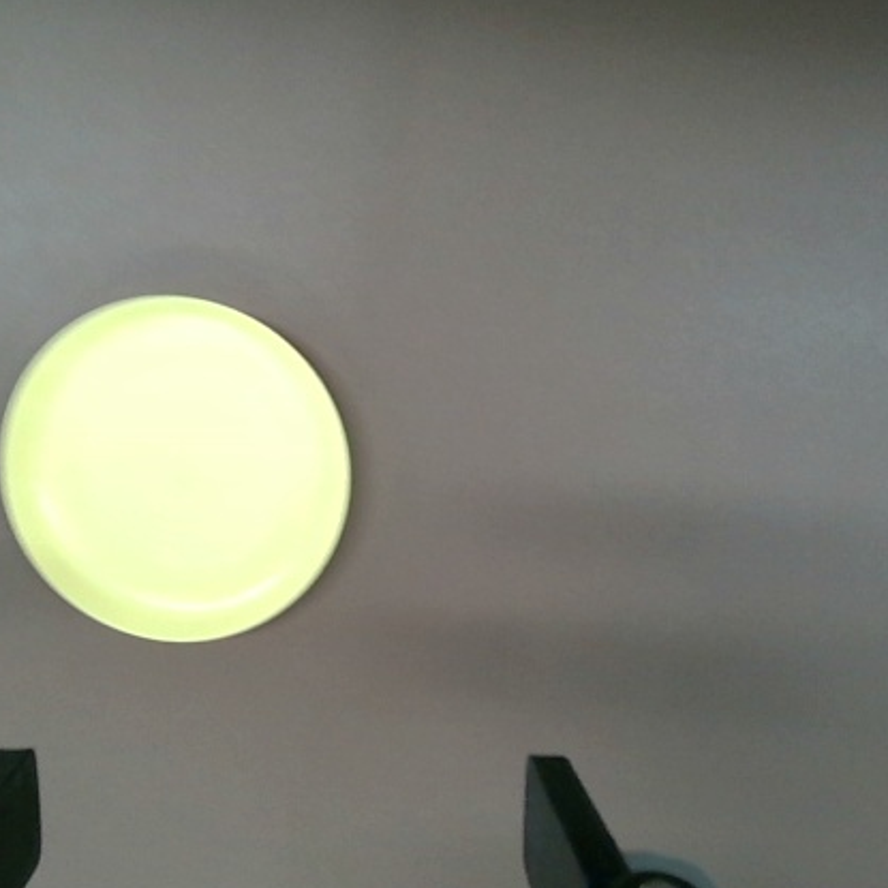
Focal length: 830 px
> Depth estimate for the yellow plate, please. (Unit: inches)
17.8 in
> Determine the physical width of the yellow plate. (Unit: inches)
7.5 in
